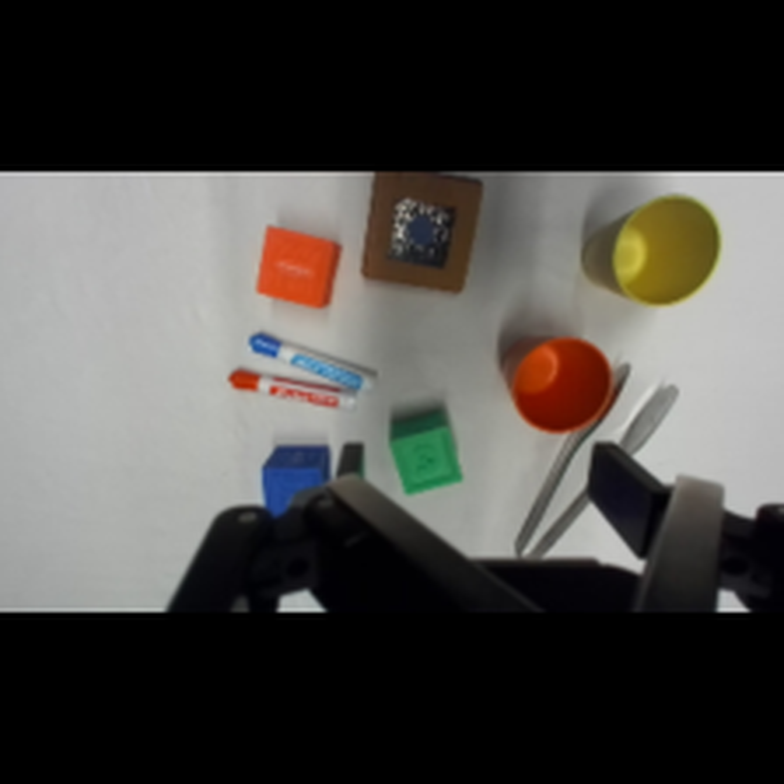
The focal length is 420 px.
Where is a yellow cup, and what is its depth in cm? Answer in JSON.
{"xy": [656, 250], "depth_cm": 38.2}
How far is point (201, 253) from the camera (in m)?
0.397
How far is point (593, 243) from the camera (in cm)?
37.4
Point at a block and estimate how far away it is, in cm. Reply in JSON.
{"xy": [421, 232], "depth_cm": 35.9}
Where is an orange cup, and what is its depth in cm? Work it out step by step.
Pixel: (561, 383)
Opposite edges: (512, 385), (610, 385)
Size in pixels = 610 - 512 = 98 px
True size: about 9.2 cm
Depth = focal length * true size / size in pixels = 420 * 9.2 / 98 = 39.4 cm
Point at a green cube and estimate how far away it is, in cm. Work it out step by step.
Pixel: (421, 449)
Opposite edges: (413, 410), (435, 487)
Size in pixels = sqrt((435 - 413)^2 + (487 - 410)^2) = 80 px
True size: about 8.1 cm
Depth = focal length * true size / size in pixels = 420 * 8.1 / 80 = 42.5 cm
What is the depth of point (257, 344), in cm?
40.6
